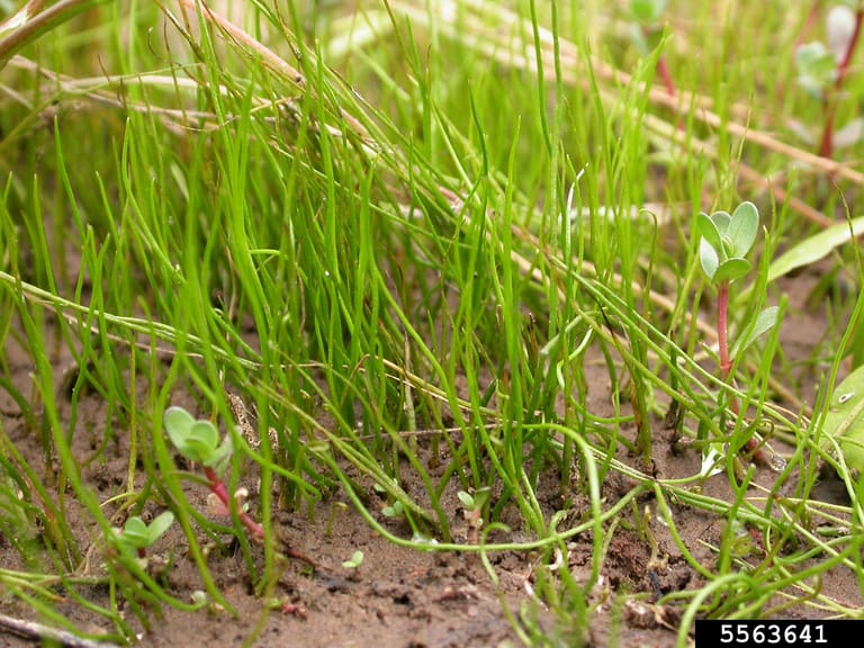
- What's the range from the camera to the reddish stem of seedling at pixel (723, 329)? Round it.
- 10 inches
